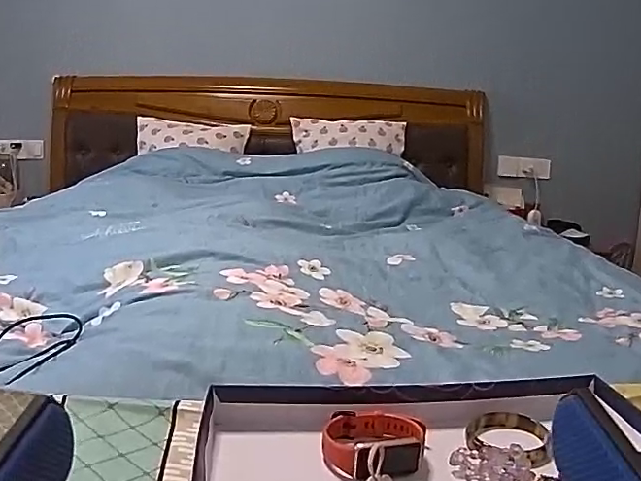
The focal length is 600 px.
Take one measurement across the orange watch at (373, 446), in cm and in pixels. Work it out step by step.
Physical span ~ 6.3 cm
Endpoints: (321, 446), (424, 446)
Span in pixels = 424 - 321 = 103 px
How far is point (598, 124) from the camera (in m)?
2.525
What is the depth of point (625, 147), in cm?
254.9
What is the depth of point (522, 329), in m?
0.916
